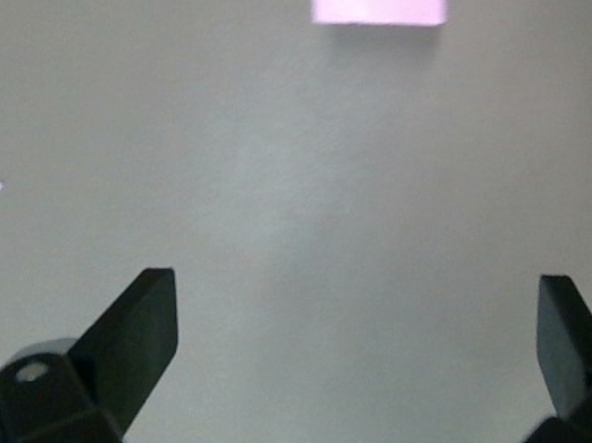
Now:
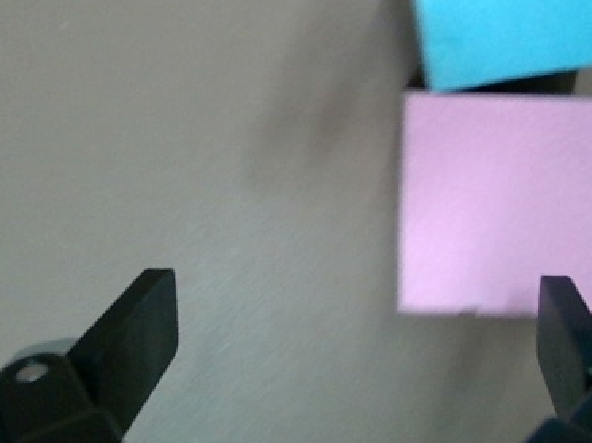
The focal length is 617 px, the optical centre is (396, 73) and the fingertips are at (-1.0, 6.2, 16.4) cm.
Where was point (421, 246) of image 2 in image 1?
out of view
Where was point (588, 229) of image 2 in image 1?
out of view
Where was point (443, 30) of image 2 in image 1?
out of view
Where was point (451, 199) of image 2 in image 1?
out of view
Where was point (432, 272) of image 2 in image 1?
[333, 0]
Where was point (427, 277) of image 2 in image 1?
[330, 3]
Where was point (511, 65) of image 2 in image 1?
out of view
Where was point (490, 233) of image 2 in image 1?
out of view
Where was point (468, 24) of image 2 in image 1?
out of view
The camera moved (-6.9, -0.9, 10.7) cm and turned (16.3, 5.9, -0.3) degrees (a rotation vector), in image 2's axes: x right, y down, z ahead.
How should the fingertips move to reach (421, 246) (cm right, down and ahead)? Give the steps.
Same point in image 1: out of view, so can't triangulate
Depth ≈ 17.0 cm
Right of the camera = (x − centre x) × depth / focal length = (421 − 396) × 17.0 / 617 = 0.7 cm
Down from the camera = (y − centre y) × depth / focal length = (246 − 73) × 17.0 / 617 = 4.8 cm
Offset = (right, down, depth) − fingertips = (0.7, 4.8, 17.0) − (-1.0, 6.2, 16.4) = (1.7, -1.4, 0.6) cm
Between the fingers? maybe
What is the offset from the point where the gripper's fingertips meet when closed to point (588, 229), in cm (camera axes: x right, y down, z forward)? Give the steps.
Same point in image 1: out of view, so can't triangulate
Depth ≈ 17.0 cm
Right of the camera = (x − centre x) × depth / focal length = (588 − 396) × 17.0 / 617 = 5.3 cm
Down from the camera = (y − centre y) × depth / focal length = (229 − 73) × 17.0 / 617 = 4.3 cm
Offset = (right, down, depth) − fingertips = (5.3, 4.3, 17.0) − (-1.0, 6.2, 16.4) = (6.3, -1.9, 0.6) cm
Between the fingers? no
